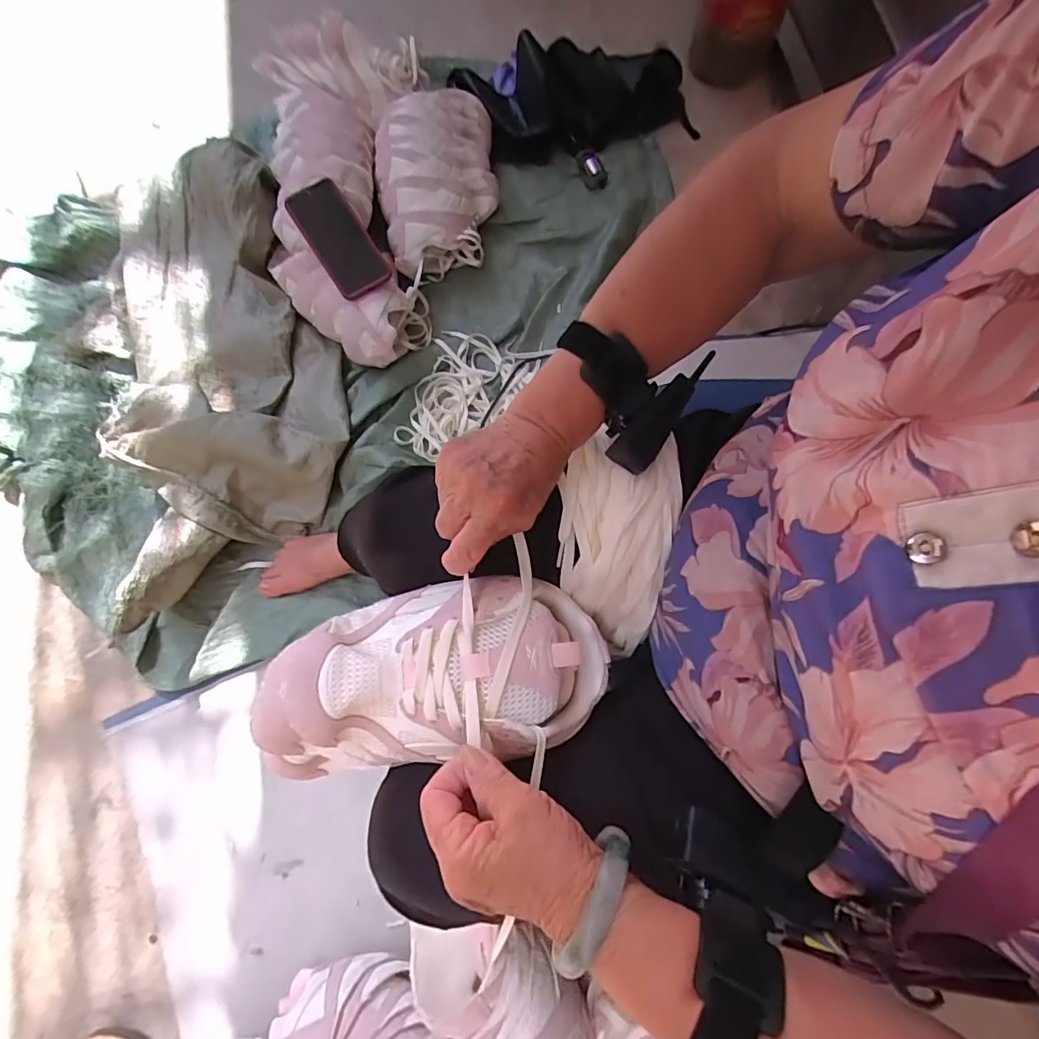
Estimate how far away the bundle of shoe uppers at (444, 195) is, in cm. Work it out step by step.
Edges: (418, 90), (440, 277)
Physical size ≈ 33.5 cm
Apparent size = √((440 − 418)² + (277 − 90)²) = 188 px
Focal length ≈ 500 px
Depth = focal length × physical size / apparent size = 500 × 33.5 / 188 = 89.1 cm
